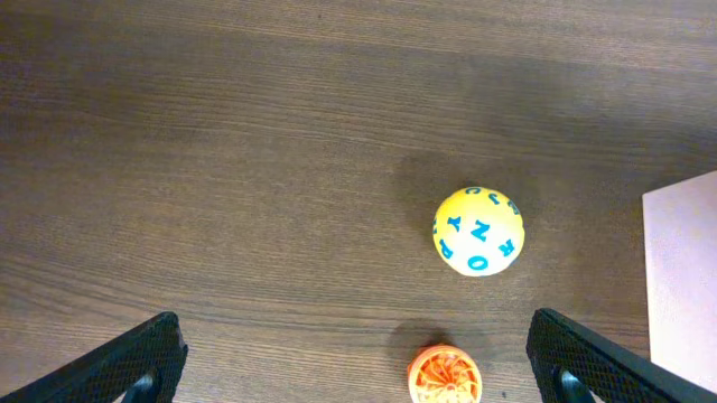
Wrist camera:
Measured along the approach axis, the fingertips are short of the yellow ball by 14.0 cm.
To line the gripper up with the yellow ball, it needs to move 8.1 cm right.
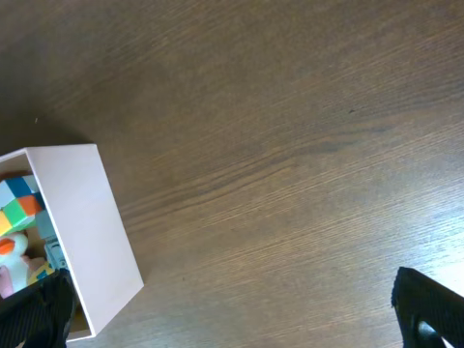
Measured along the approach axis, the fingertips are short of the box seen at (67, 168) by 23.3 cm.
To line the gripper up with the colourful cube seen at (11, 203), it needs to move 24.5 cm left.
